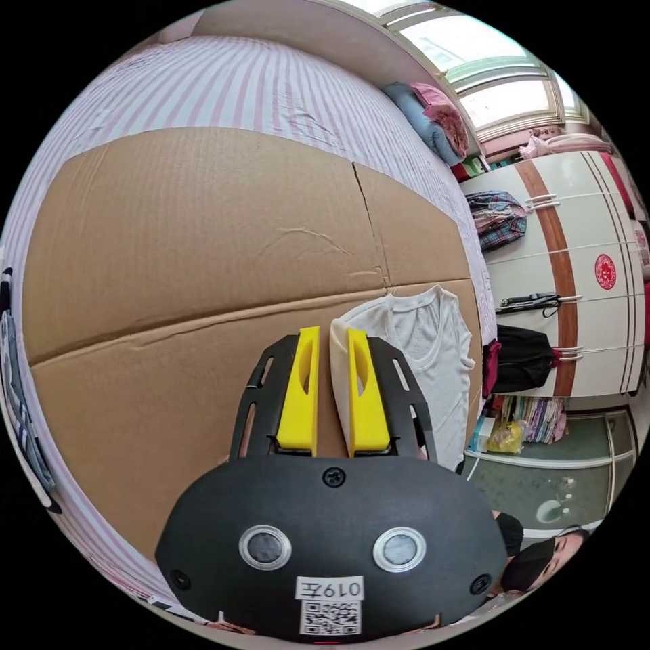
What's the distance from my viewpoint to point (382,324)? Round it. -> 0.33 m
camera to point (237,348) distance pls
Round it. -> 0.20 m
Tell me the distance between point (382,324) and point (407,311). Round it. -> 0.10 m
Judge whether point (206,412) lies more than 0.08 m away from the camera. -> yes
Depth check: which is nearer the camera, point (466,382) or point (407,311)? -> point (407,311)
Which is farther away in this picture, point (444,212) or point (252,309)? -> point (444,212)
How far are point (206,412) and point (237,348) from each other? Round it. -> 0.08 m
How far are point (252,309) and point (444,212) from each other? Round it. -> 0.94 m
